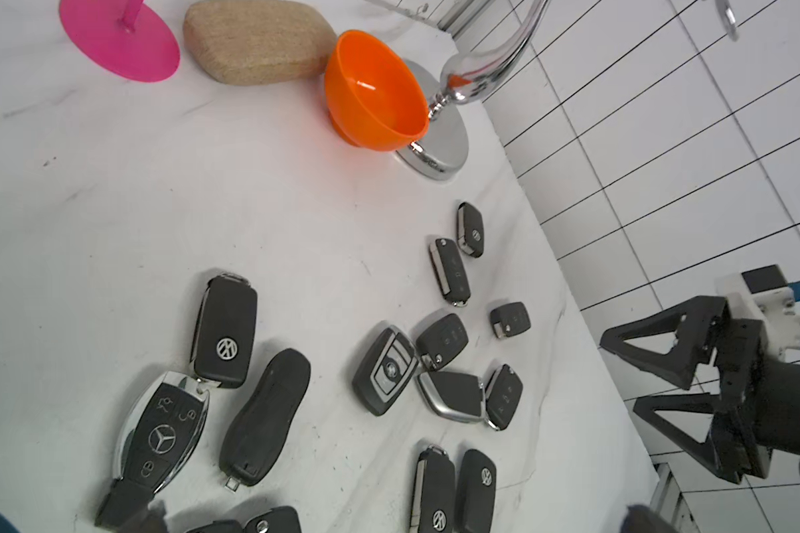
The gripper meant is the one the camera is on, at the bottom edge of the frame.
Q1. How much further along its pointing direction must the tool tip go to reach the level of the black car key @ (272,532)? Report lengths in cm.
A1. 9.7 cm.

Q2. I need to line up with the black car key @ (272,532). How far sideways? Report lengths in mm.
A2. Left: 62 mm.

